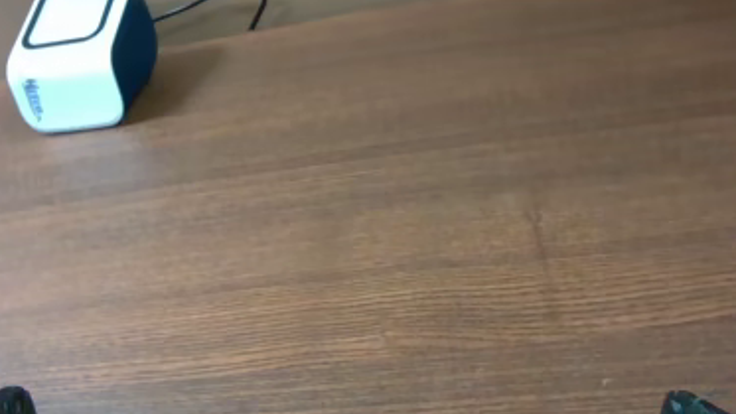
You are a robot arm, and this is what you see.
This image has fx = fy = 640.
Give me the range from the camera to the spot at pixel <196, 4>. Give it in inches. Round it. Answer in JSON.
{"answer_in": 23}
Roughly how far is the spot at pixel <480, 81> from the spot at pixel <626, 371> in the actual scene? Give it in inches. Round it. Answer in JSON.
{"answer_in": 9}
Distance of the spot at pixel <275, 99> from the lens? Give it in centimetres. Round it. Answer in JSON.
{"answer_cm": 47}
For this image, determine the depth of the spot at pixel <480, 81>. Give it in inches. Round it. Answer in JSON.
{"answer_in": 17}
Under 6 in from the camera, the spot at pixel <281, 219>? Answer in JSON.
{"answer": false}
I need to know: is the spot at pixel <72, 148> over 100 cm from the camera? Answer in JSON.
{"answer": false}
